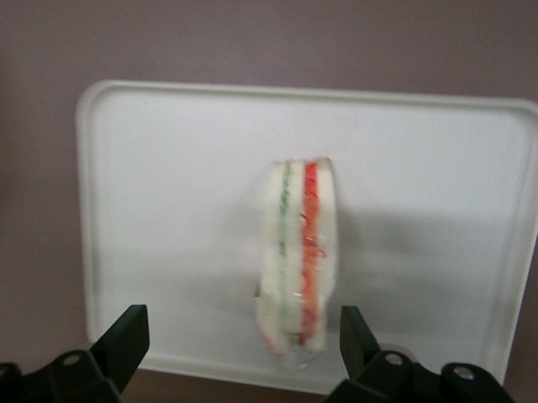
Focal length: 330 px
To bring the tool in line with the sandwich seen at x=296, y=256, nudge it right.
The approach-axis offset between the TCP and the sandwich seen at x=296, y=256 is 5.5 centimetres.
